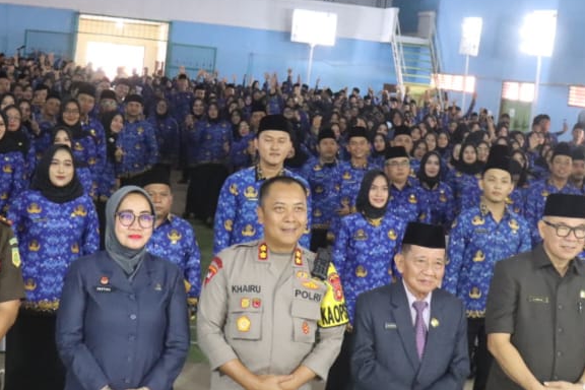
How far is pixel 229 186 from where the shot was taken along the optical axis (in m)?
4.81

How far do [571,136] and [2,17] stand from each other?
14580 mm

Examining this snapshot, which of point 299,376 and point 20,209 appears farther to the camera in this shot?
point 20,209

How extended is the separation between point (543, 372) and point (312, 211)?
4040mm

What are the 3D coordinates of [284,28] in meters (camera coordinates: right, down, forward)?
(-0.20, -4.24, 24.83)

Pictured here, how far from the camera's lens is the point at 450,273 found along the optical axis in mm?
5099

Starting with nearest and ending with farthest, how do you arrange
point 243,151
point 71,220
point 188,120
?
point 71,220
point 243,151
point 188,120

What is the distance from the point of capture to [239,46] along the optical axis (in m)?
24.7

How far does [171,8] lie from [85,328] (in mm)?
21664

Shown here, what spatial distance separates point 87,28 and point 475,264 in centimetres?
2051

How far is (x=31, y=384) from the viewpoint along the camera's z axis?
15.3 feet

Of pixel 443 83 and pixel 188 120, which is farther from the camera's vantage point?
pixel 443 83

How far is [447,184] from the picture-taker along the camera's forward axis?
25.3ft

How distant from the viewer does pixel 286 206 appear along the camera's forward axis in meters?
3.48

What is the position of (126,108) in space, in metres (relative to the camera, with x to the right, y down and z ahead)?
(-1.81, -0.94, 10.48)

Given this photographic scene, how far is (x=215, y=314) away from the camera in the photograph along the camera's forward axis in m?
3.49

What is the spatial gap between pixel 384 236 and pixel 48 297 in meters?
1.69

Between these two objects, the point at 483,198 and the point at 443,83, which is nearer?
the point at 483,198

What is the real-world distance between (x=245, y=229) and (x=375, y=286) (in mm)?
728

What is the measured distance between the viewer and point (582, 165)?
7.33 meters

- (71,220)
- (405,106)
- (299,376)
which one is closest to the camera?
(299,376)

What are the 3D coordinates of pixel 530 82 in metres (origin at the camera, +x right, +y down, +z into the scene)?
(4.48, -2.12, 18.56)

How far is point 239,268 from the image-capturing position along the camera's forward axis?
11.5 ft
